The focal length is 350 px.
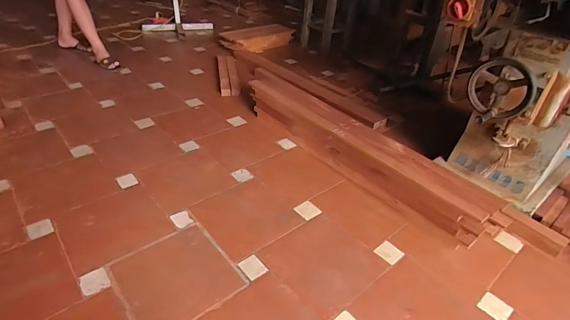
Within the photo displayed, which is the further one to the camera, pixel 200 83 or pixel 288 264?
pixel 200 83

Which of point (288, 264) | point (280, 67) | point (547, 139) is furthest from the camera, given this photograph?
point (280, 67)

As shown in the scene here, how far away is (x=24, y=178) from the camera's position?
127.0 centimetres

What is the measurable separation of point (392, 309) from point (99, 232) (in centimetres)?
90.1

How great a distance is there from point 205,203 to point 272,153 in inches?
16.25

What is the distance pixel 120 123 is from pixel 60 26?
1181 millimetres

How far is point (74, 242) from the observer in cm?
104.9

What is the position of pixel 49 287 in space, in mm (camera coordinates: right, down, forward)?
(-630, 341, 928)

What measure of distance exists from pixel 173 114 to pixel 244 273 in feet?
3.352

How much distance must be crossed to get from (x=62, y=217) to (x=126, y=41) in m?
1.867

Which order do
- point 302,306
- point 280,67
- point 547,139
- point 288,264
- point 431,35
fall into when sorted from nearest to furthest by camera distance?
point 302,306
point 288,264
point 547,139
point 431,35
point 280,67

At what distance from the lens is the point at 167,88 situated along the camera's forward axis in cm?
198.3

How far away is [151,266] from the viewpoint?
1.001 meters

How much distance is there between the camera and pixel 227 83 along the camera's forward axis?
200.3cm

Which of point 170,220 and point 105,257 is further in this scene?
point 170,220

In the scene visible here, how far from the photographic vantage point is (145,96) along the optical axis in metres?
1.887

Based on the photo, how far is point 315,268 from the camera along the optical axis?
104.4cm

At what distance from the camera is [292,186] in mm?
1340

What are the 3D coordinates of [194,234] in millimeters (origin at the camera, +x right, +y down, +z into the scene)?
(-290, 239, 1110)

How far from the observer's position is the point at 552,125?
1156 mm

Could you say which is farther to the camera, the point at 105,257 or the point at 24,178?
the point at 24,178

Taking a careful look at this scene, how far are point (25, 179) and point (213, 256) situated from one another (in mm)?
793

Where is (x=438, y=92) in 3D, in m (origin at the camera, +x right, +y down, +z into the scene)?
(0.904, -0.399, 2.042)
